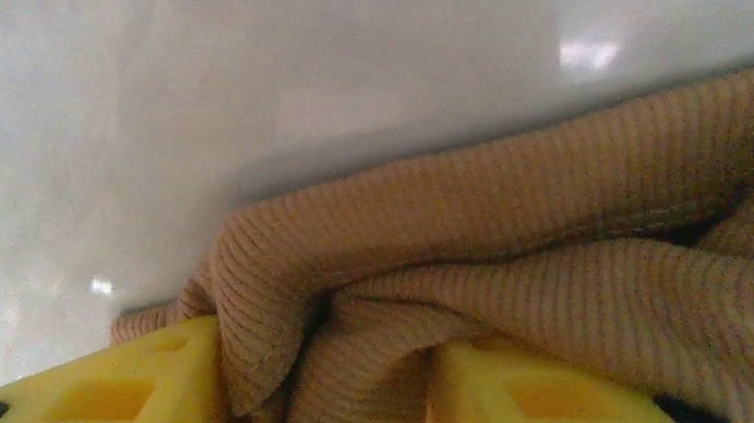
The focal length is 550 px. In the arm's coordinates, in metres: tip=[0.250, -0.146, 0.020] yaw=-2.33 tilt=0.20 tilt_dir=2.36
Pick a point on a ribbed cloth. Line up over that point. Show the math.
Ribbed cloth: at (333, 283)
Spot straight below the gripper: (328, 344)
Offset right in the image ≈ 0.000 m
Offset up in the image ≈ 0.018 m
Image right, in the arm's axes = (cos(yaw), sin(yaw)) = (cos(-2.33), sin(-2.33)) = (-0.688, -0.725)
Image up, in the arm's axes = (-sin(yaw), cos(yaw)) = (0.725, -0.688)
Move = offset right * image right + offset up * image up = 0.000 * (-0.688, -0.725) + 0.018 * (0.725, -0.688) = (0.013, -0.012) m
New position = tip + move = (0.250, -0.146) + (0.013, -0.012) = (0.263, -0.158) m
Length of the move = sqrt(0.013^2 + (-0.012)^2) = 0.018 m
Lined up before the move (within 0.02 m)? 0.018 < 0.02, so yes
